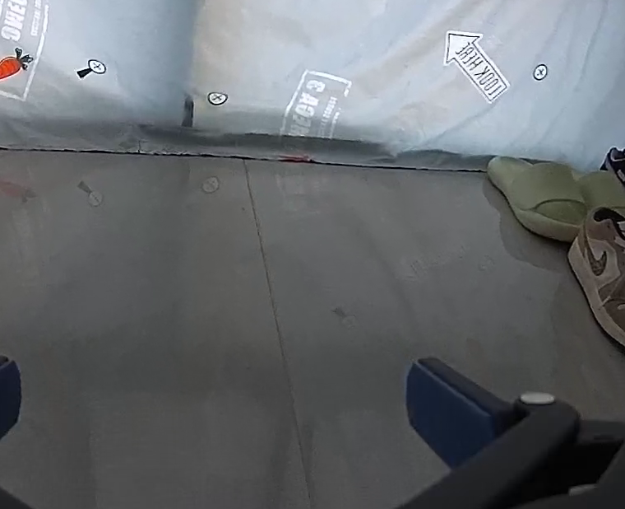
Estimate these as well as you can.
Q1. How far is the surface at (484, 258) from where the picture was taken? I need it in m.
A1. Around 0.764 m.

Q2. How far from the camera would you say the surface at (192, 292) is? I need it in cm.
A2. 60.4 cm or so.

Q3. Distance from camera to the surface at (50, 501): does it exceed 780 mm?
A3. no

